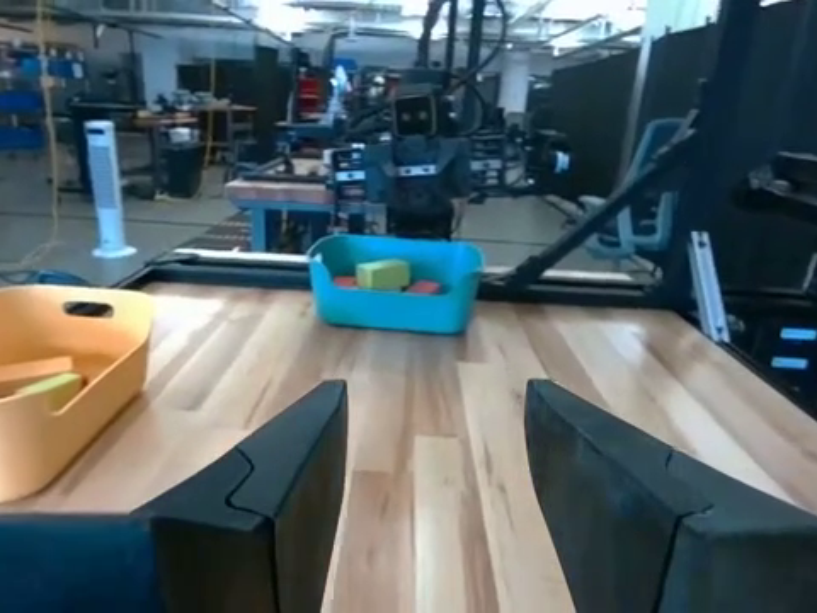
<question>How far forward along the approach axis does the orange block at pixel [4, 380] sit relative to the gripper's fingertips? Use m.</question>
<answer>Roughly 0.284 m</answer>
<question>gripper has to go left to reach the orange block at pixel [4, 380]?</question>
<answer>Yes</answer>
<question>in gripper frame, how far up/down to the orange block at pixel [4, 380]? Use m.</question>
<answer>Down by 0.140 m</answer>
